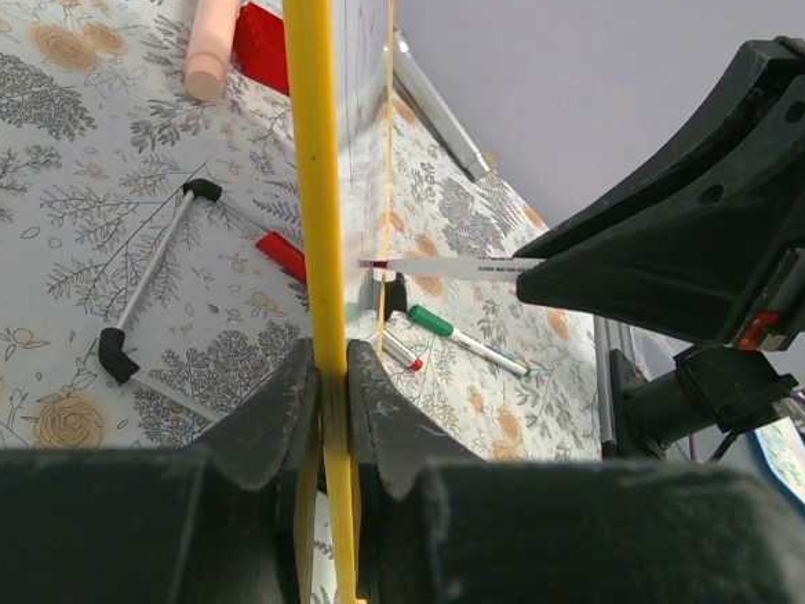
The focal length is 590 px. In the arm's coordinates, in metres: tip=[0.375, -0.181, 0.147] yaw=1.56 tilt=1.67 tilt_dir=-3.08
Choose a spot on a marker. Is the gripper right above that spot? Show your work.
Marker: at (421, 315)
Where the gripper would land: (113, 538)
Gap right in the picture ≈ 0.181 m
Gap up in the picture ≈ 0.217 m
Picture right, in the arm's axes = (cos(yaw), sin(yaw)) = (cos(1.56), sin(1.56)) = (0.011, 1.000)
Picture up, in the arm's axes = (-sin(yaw), cos(yaw)) = (-1.000, 0.011)
Move = gap right × picture right + gap up × picture up = 0.181 × (0.011, 1.000) + 0.217 × (-1.000, 0.011) = (-0.215, 0.183) m
Goal = tip + move = (0.375, -0.181) + (-0.215, 0.183) = (0.160, 0.002) m
Length of the move = √((-0.215)² + 0.183²) = 0.282 m
Lined up (within 0.02 m)? 0.282 ≥ 0.02, so no
